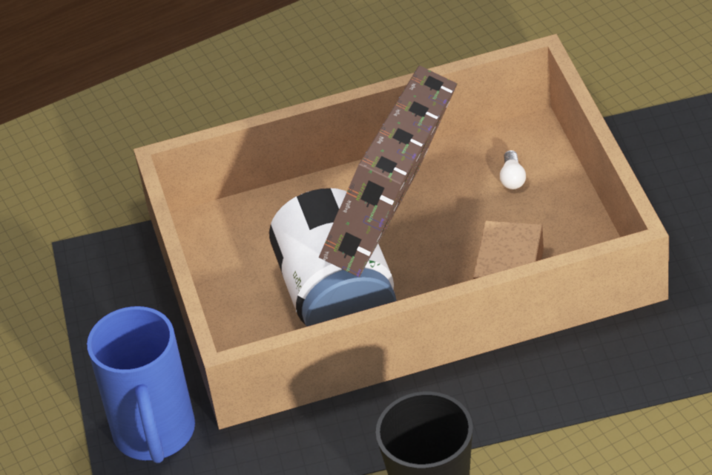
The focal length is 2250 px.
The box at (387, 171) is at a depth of 1.72 meters.
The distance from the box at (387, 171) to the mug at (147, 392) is 0.25 meters.
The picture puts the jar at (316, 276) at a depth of 1.78 meters.
